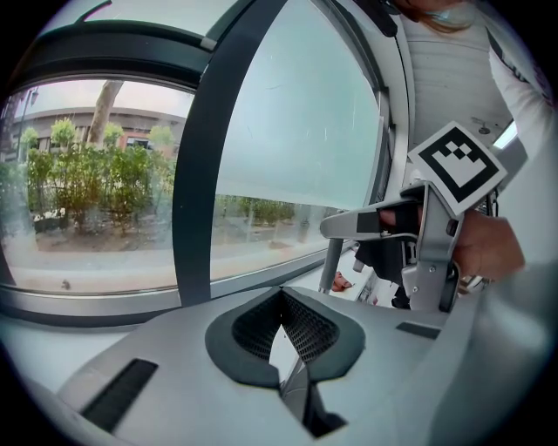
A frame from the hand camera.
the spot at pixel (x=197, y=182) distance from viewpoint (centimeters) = 20.3
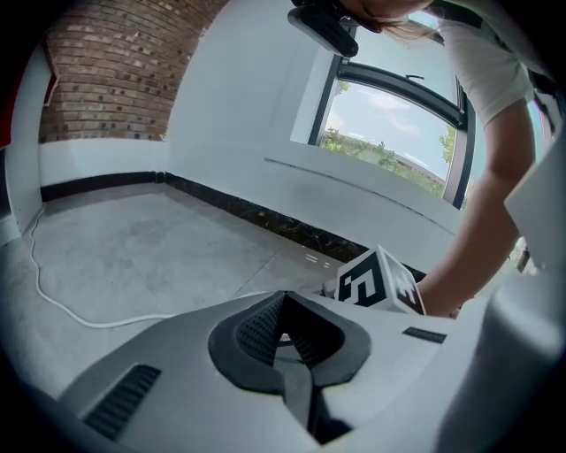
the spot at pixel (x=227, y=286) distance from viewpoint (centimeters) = 27.8
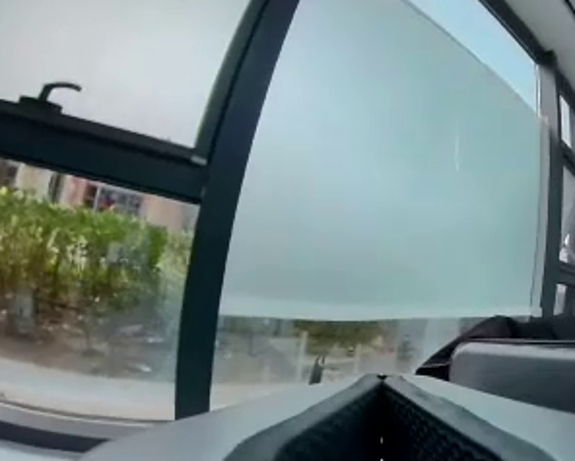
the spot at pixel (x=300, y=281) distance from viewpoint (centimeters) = 79.1
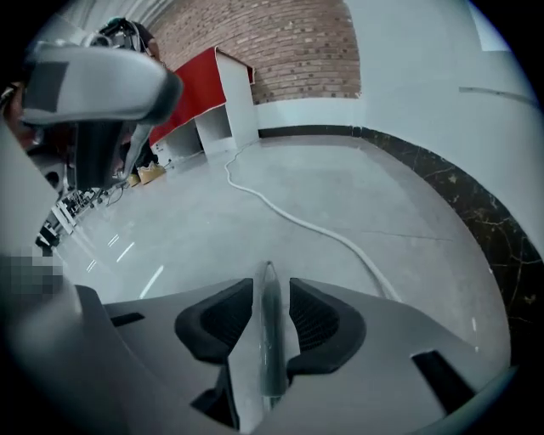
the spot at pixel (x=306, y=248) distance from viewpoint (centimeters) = 17.1
